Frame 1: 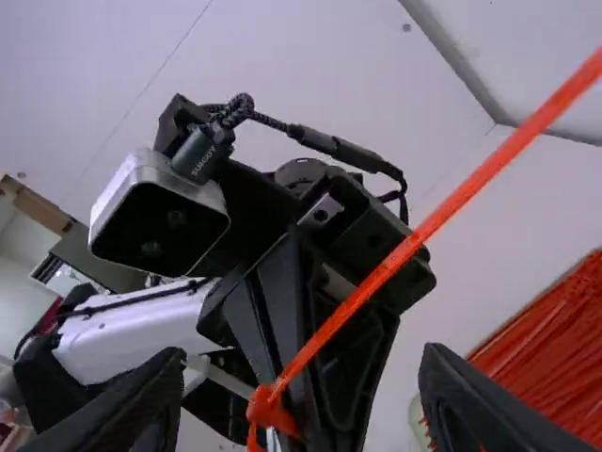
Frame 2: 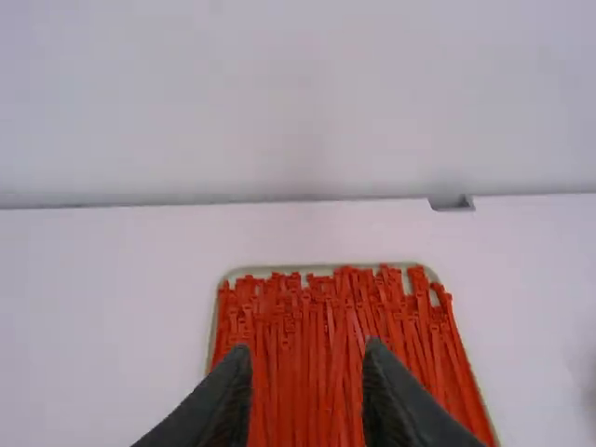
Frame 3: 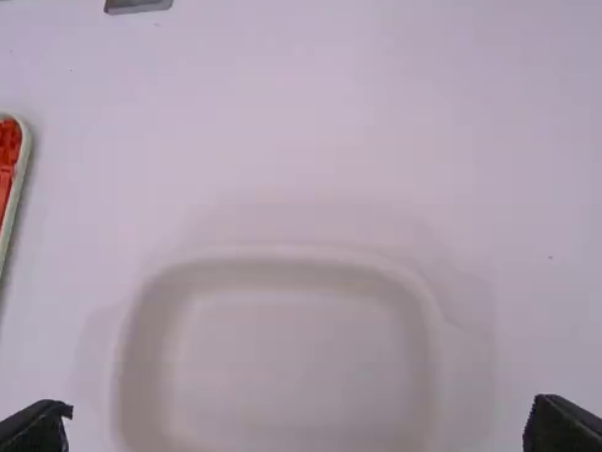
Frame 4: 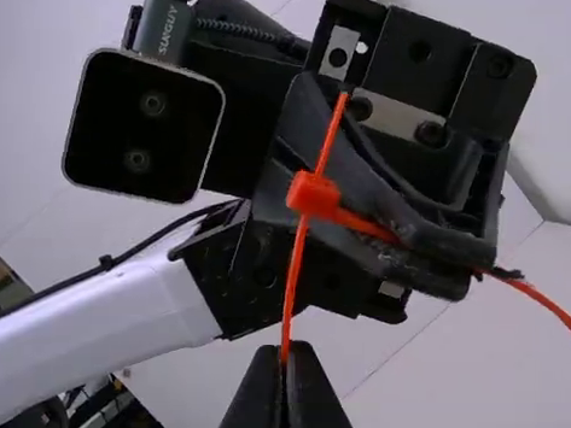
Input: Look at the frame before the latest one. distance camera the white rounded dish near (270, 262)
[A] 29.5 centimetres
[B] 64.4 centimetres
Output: A
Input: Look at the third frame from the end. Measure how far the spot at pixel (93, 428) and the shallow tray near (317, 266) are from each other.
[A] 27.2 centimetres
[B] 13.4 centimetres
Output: A
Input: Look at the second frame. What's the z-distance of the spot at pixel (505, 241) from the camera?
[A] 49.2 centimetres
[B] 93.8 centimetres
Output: A
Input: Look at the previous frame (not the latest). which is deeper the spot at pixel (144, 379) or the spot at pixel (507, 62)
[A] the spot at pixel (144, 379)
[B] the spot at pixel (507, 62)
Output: B
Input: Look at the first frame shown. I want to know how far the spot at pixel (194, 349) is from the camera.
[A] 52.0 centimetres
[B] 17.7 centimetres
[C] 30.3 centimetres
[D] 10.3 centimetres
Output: C
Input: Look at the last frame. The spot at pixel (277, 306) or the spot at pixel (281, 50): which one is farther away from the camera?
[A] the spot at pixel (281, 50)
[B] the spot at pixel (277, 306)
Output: B
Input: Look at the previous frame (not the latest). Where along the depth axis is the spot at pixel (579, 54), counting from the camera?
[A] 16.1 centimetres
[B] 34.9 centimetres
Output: B
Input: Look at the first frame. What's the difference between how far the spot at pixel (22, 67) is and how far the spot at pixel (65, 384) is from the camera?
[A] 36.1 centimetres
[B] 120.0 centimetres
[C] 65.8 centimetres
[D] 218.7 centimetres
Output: A
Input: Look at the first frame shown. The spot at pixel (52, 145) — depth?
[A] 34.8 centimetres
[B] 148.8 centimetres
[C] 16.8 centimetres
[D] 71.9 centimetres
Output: D
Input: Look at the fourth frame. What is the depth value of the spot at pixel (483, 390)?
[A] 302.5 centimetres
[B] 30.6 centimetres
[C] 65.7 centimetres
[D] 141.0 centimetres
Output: C
